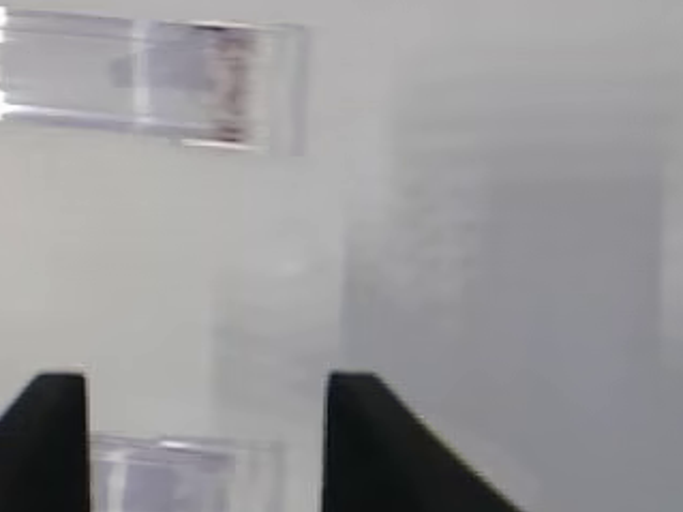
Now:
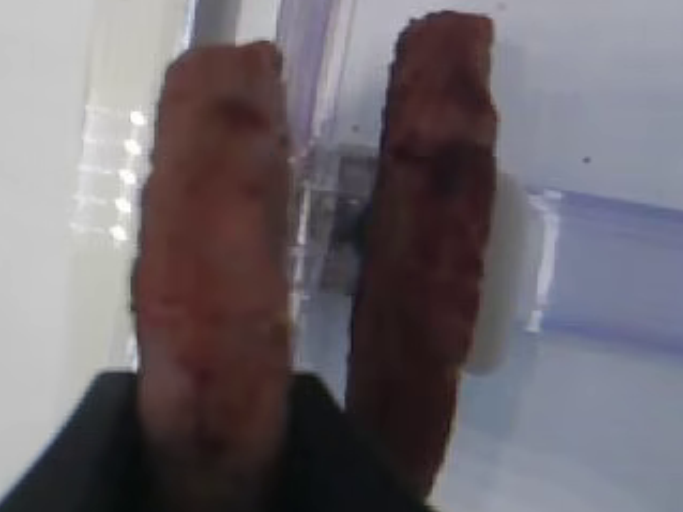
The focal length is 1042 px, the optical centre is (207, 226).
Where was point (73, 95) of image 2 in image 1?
out of view
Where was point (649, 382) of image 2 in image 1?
[23, 154]
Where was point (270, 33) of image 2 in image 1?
out of view
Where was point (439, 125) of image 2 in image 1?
out of view
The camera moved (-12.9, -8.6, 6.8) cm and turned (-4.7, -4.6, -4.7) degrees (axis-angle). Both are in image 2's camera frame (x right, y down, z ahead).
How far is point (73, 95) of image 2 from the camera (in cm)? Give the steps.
In image 1: out of view, so can't triangulate
Depth ≈ 25.2 cm
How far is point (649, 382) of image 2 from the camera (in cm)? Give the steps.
In image 1: (23, 154)
Lens distortion: small
Corrected for the turn = (23, 154) rotated by (4.7, 4.6, 4.7) degrees = (117, 57)
Disparity in x = 117 - 649 = -532 px
Pixels from centre = 117 - 207 = -90 px
Depth = (focal length * move right - pixels from centre * move ahead) / disparity = (1042 * (-12.9) - (-90) * 6.8) / (-532) = (-13441.8 - (-612)) / (-532) = -12829.8 / (-532) = 24.1 cm
